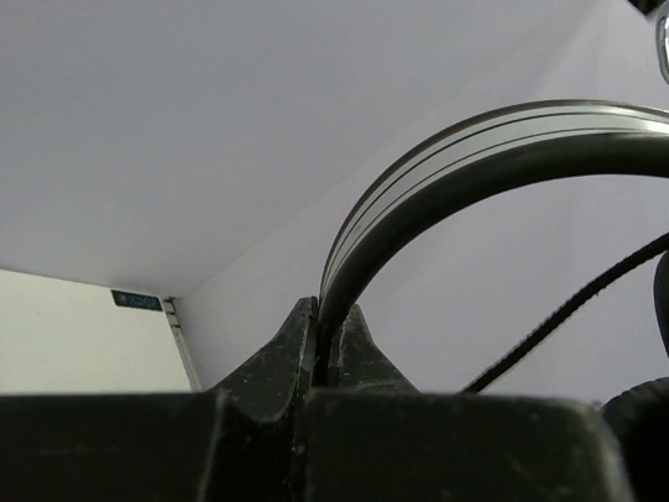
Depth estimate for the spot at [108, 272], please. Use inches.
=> Somewhere near 32.0 inches.
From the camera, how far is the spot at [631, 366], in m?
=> Its depth is about 0.643 metres.
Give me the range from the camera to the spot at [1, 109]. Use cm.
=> I'd say 50.3 centimetres.
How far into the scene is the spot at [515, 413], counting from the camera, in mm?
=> About 33 millimetres from the camera.
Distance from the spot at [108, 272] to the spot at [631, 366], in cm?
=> 80.7 centimetres or so.
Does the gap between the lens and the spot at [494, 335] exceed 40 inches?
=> No.
